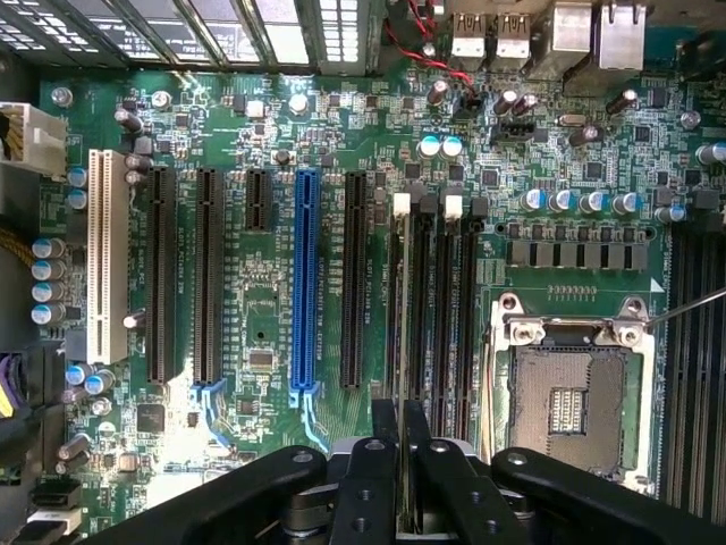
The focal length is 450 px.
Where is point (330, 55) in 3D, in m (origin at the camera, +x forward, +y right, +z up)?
(0.171, -0.012, 0.086)

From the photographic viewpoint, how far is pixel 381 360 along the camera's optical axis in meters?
0.19

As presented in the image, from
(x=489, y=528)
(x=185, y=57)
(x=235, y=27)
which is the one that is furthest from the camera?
(x=185, y=57)

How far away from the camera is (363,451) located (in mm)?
107

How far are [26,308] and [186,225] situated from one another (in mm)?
76

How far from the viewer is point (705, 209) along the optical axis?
0.19 metres

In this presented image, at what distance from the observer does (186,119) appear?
0.19 meters

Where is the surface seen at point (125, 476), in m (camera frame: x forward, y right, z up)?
(0.194, -0.104, -0.087)

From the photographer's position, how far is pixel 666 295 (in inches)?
7.68

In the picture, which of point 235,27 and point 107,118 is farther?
point 107,118

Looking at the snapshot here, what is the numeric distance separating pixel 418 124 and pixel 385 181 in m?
0.03

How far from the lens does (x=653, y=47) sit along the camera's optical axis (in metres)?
0.18

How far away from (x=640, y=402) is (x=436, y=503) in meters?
0.15

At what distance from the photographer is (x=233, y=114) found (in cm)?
19.0

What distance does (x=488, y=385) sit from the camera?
191 millimetres

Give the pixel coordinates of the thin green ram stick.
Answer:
(405, 340)

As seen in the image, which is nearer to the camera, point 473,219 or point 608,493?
point 608,493

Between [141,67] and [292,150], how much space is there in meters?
0.07
